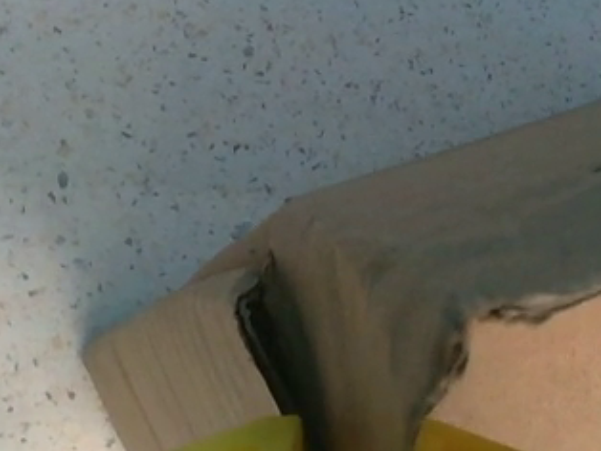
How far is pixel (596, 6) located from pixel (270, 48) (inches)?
approx. 7.1in
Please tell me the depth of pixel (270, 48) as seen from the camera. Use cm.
approx. 28.7cm
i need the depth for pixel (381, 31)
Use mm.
approx. 309mm
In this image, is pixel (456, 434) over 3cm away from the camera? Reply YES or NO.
YES
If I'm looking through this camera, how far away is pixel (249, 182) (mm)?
approx. 273mm
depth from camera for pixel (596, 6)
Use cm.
approx. 36.2cm
